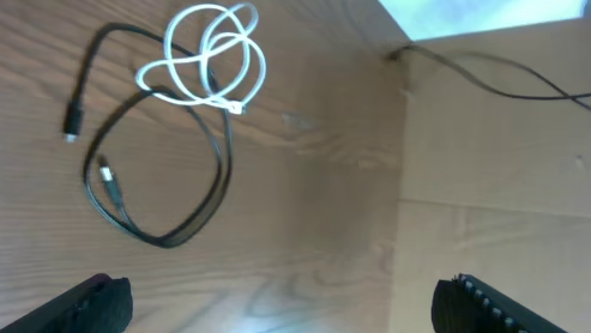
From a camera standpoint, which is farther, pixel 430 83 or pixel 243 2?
pixel 430 83

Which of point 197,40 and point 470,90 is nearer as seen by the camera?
point 197,40

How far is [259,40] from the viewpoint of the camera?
1.609 feet

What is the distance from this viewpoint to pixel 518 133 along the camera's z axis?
2.831 feet

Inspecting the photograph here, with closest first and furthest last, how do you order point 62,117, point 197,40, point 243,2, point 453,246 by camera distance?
point 62,117
point 197,40
point 243,2
point 453,246

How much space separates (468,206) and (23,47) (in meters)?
0.893

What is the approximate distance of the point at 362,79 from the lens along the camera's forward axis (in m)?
0.768

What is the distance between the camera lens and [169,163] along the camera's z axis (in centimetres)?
38.2

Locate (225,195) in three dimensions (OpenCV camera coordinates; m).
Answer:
(-0.081, 0.034, 0.454)

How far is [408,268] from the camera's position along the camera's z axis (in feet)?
3.200

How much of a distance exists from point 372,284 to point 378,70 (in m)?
0.469

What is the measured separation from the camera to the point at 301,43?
1.881 feet

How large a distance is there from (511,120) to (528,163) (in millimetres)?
101

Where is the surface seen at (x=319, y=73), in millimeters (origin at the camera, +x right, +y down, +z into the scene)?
(38, -149, 624)

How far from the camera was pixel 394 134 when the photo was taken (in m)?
0.945

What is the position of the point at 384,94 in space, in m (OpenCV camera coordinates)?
(0.196, -0.161, 0.868)

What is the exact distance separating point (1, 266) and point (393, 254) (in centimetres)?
86.2

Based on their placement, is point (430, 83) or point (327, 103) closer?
point (327, 103)

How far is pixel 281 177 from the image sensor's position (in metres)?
0.547

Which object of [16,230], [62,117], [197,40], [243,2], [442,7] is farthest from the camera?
[442,7]

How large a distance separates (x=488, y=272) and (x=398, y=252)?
205 mm

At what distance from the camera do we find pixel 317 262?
0.650m

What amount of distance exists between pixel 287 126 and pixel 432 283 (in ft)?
2.023
